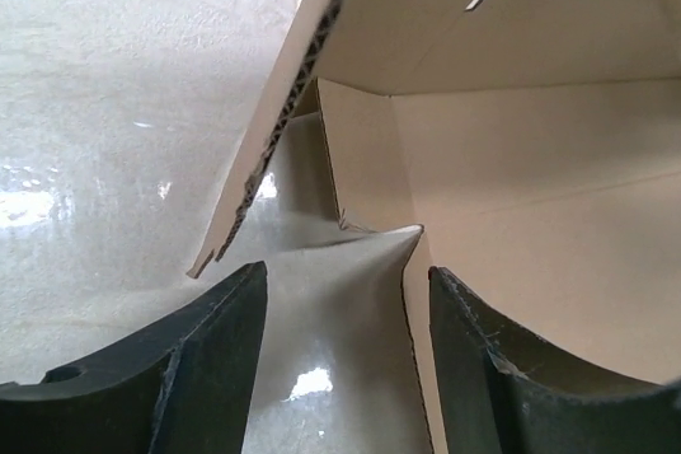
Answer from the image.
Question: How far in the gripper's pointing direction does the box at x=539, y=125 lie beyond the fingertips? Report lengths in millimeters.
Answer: 112 millimeters

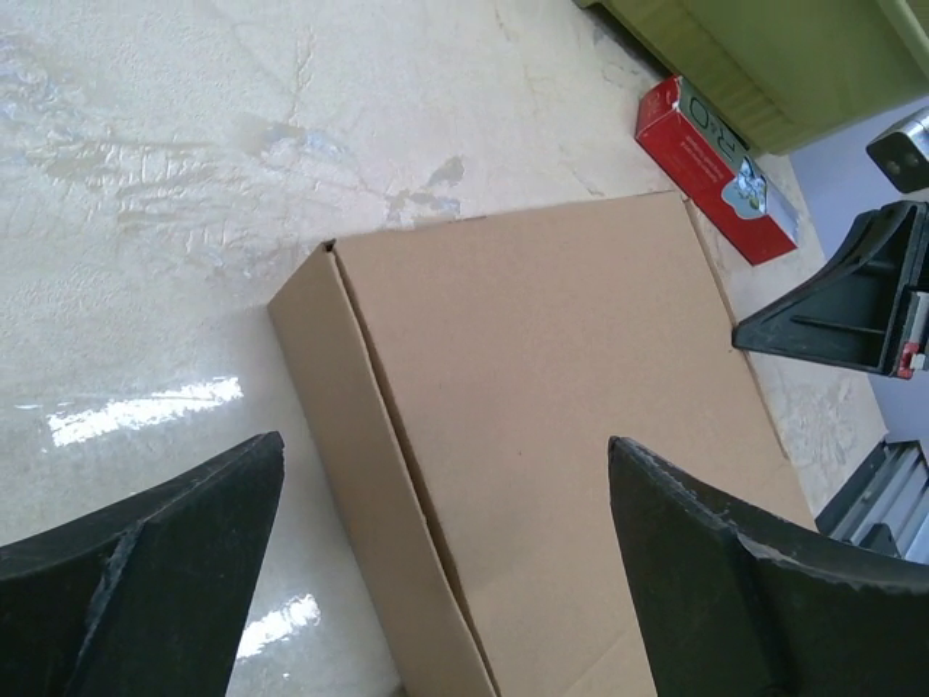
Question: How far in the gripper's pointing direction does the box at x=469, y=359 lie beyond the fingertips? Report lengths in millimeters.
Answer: 61 millimeters

